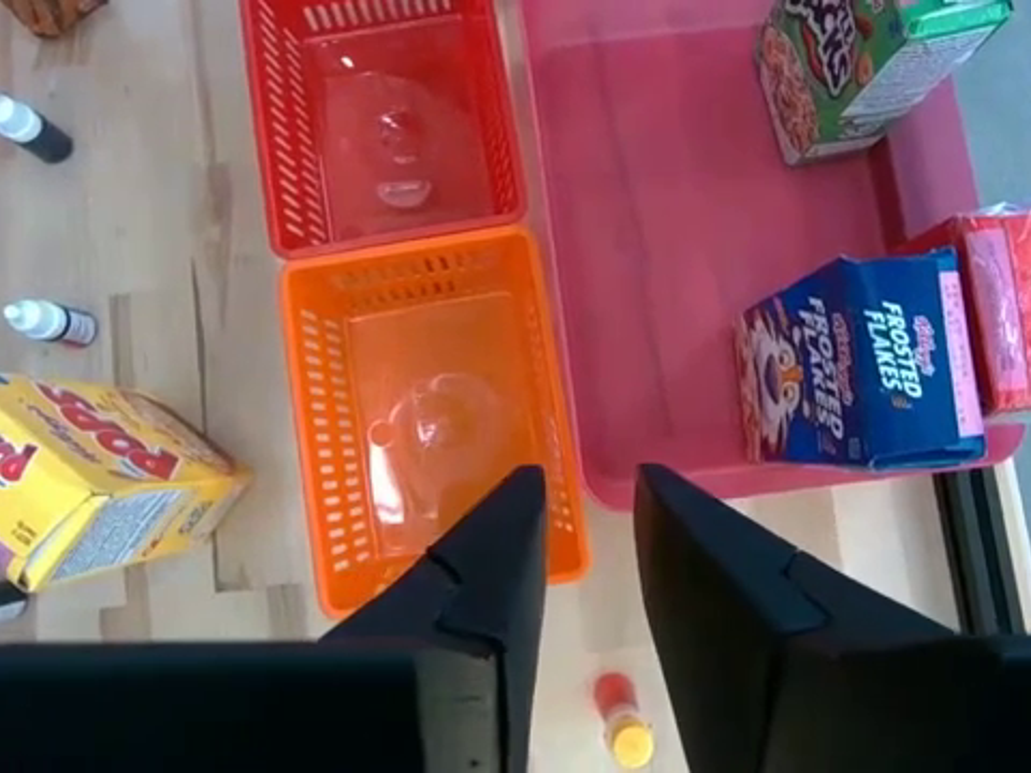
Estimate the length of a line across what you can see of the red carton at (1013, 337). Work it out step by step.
Physical size ≈ 6.9 cm
Endpoints: (986, 209), (1030, 413)
Size in pixels = √((1030 - 986)² + (413 - 209)²) = 209 px
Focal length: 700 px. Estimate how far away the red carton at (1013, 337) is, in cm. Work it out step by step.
Distance from the camera = focal length × physical size / size in pixels = 700 × 6.9 / 209 = 23.1 cm
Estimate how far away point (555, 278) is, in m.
0.357
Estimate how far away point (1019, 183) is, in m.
1.196
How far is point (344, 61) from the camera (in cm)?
37.0
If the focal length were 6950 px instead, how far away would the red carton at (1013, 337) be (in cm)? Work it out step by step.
Distance from the camera = focal length × physical size / size in pixels = 6950 × 6.9 / 209 = 229.4 cm
